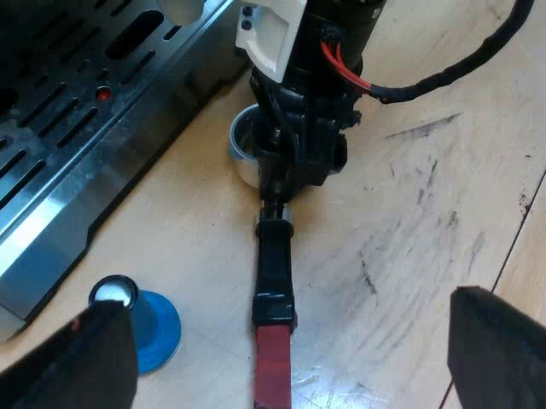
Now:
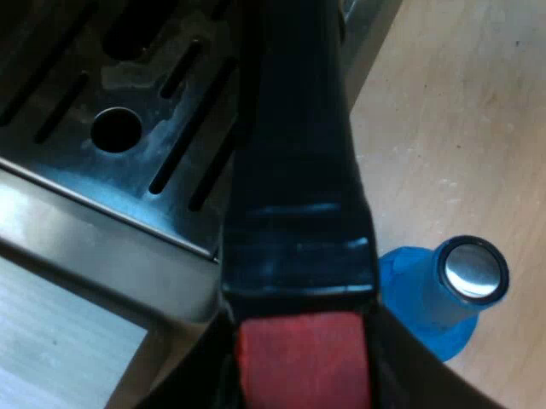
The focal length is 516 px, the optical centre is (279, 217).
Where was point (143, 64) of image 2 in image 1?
out of view
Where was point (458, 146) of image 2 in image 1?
[212, 223]
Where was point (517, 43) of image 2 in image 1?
hidden
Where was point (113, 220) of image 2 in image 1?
out of view
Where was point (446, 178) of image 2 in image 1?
[196, 244]
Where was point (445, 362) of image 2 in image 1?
[150, 374]
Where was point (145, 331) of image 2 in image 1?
out of view
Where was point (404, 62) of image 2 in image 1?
[193, 160]
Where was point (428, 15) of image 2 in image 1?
[221, 129]
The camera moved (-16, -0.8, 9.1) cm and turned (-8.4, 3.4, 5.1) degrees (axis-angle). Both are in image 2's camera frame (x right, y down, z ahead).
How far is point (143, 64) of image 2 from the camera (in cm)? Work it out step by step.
Same point in image 1: out of view, so can't triangulate
Depth ≈ 20.7 cm
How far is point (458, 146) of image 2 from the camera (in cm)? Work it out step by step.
Same point in image 1: (212, 223)
Lens distortion: small
Corrected for the turn = (212, 223) rotated by (8.4, -3.4, -5.1) degrees = (177, 154)
Disparity in x = 177 - 458 = -281 px
Pixels from centre = 177 - 279 = -102 px
Depth = (focal length × move right - pixels from centre × move ahead) / disparity = (516 × (-16) - (-102) × 9.1) / (-281) = (-8256 - (-928.2)) / (-281) = -7327.8 / (-281) = 26.1 cm
